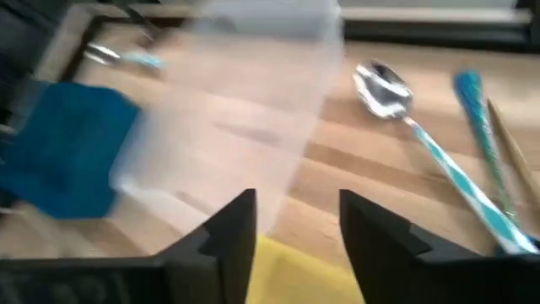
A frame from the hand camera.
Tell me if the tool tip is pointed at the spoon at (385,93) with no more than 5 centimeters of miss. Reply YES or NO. NO
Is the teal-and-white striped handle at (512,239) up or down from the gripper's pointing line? Down
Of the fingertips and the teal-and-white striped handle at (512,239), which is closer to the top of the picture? The fingertips
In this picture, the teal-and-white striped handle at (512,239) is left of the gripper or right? Right
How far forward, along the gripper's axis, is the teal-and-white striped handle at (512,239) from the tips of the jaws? 6.2 centimeters
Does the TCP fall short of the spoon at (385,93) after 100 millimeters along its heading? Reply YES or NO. YES
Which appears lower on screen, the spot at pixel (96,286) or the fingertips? The spot at pixel (96,286)
